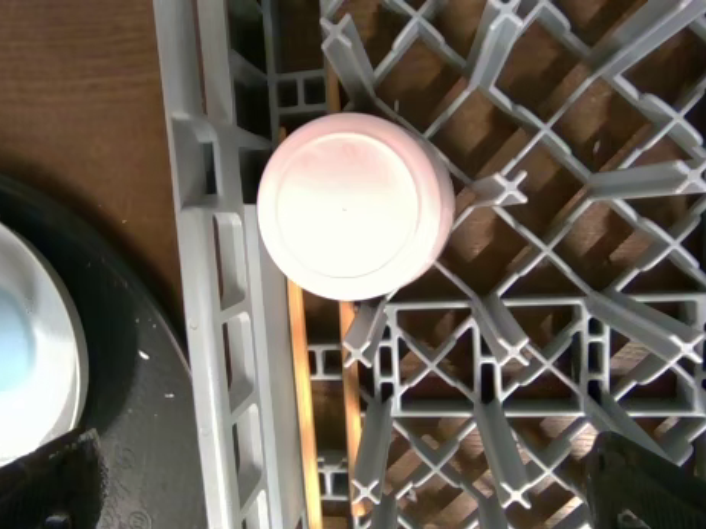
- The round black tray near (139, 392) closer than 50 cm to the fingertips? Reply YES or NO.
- YES.
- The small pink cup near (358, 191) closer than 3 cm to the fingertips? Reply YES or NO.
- NO.
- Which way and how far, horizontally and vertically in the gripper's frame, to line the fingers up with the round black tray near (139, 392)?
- Left 11.8 cm / down 11.3 cm.
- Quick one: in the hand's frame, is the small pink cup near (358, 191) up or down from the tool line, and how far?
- Up 3.1 cm.
